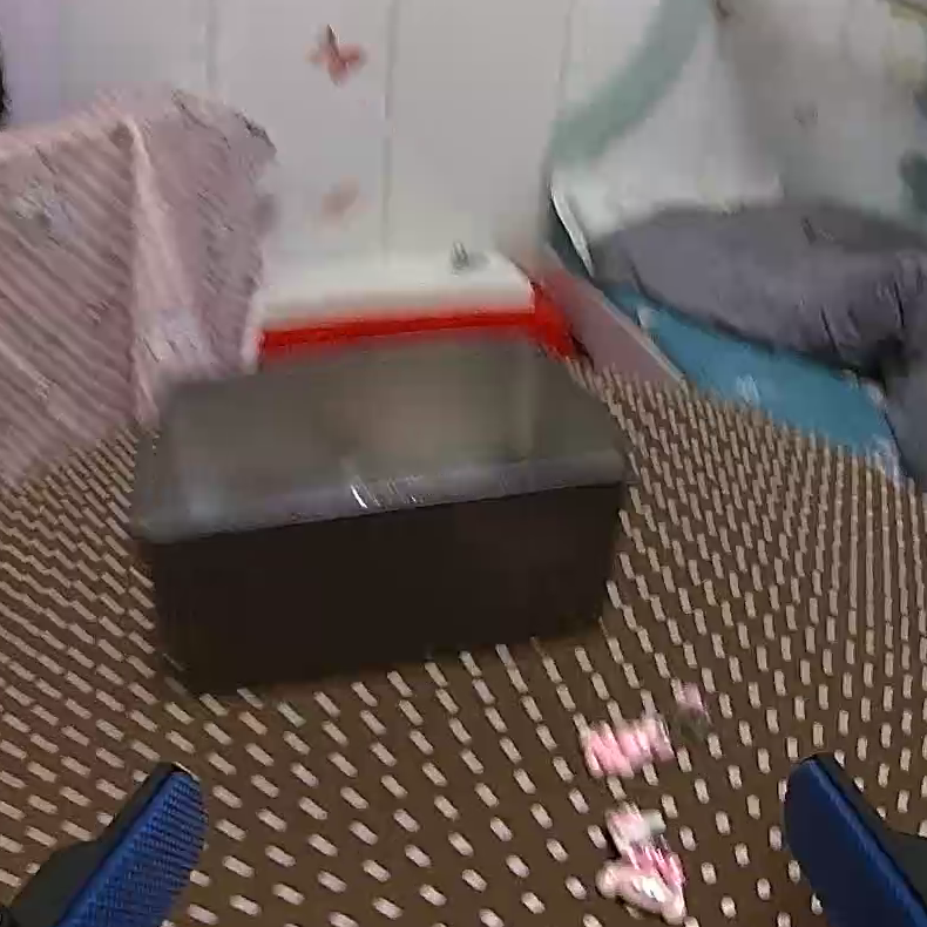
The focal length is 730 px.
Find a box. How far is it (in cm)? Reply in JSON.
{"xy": [350, 512], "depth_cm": 18.4}
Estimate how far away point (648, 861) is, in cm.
17.2
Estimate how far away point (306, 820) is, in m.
0.184
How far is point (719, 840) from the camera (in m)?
0.184
